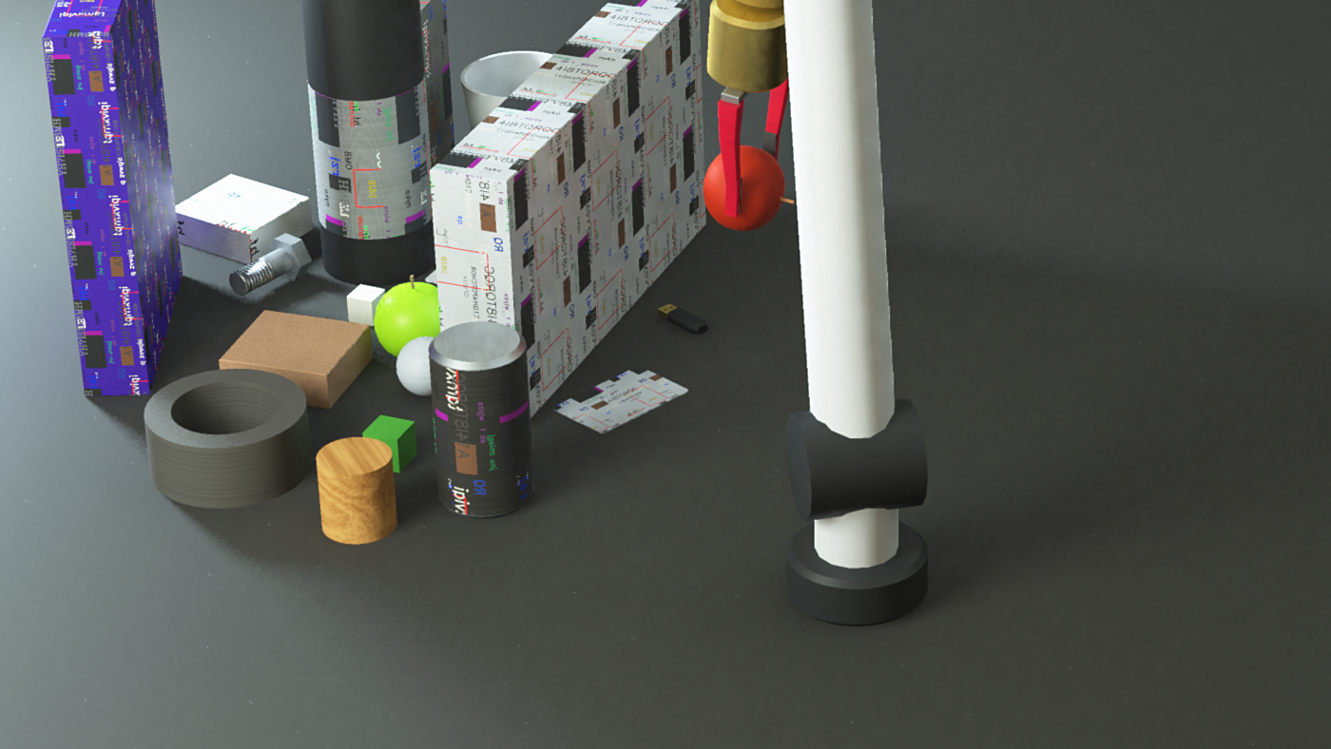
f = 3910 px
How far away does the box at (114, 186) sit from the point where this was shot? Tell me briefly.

Roughly 9.0 feet from the viewpoint.

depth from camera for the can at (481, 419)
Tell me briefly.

Its depth is about 8.6 feet.

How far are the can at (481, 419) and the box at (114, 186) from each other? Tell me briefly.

Roughly 1.1 feet.

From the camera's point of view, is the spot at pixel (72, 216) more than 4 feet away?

Yep

